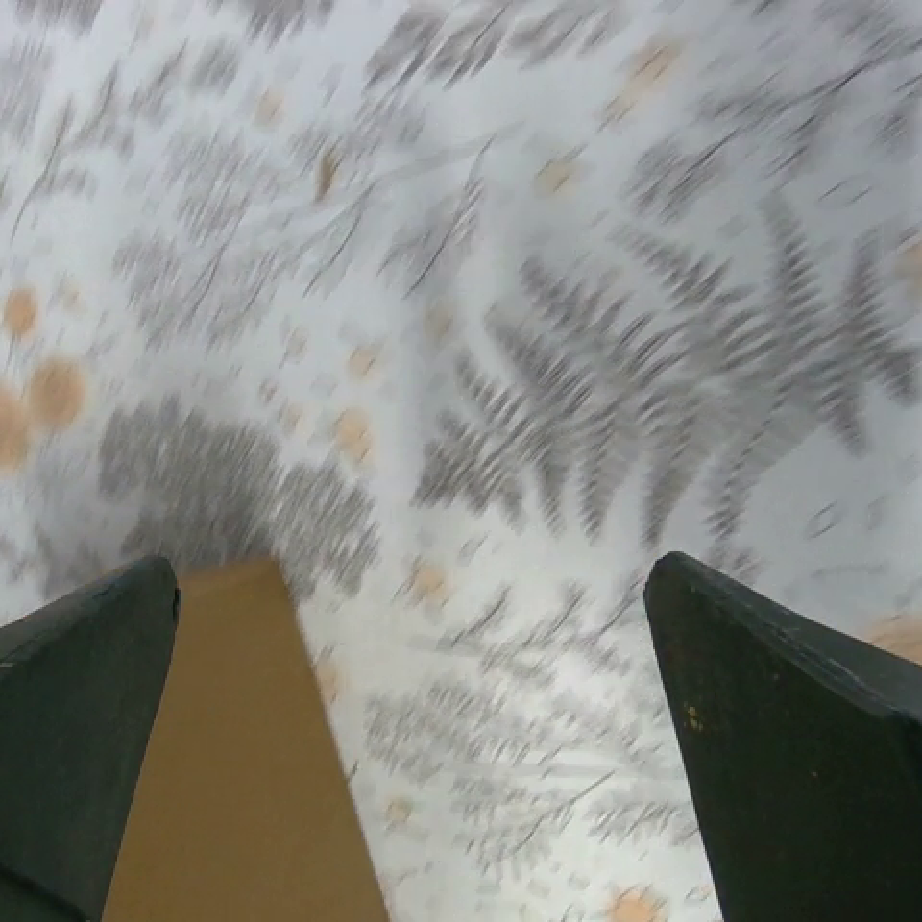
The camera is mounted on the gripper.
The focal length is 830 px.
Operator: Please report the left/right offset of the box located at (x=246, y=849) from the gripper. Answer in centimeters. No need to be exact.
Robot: That's 5 cm to the left.
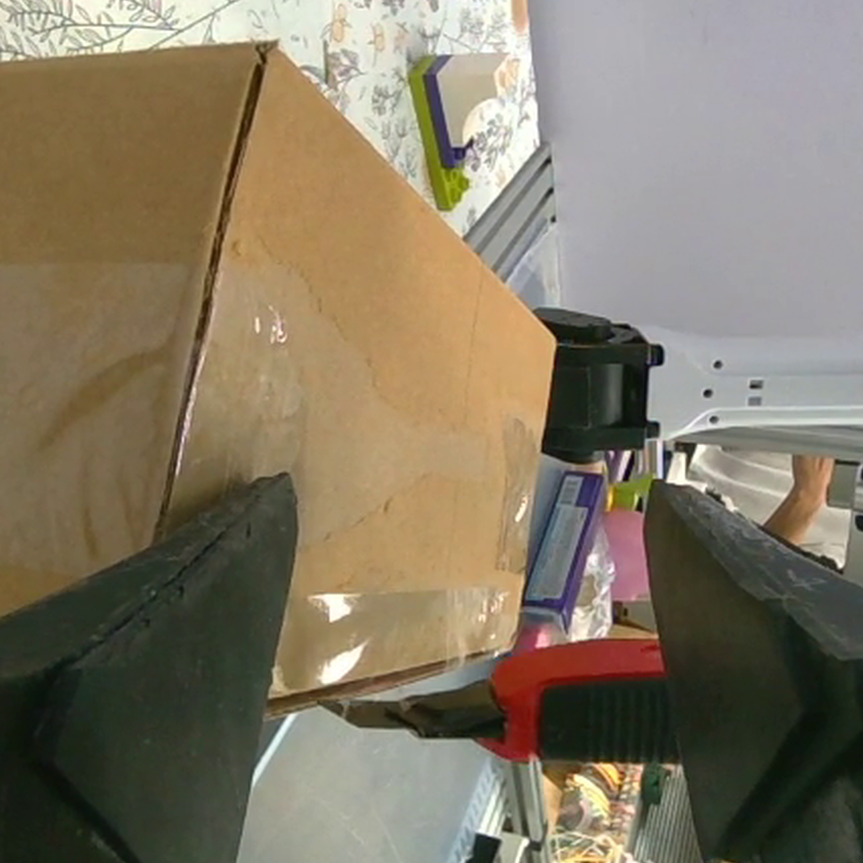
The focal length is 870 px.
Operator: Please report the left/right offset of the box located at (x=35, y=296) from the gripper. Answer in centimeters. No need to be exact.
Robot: That's 7 cm to the left.
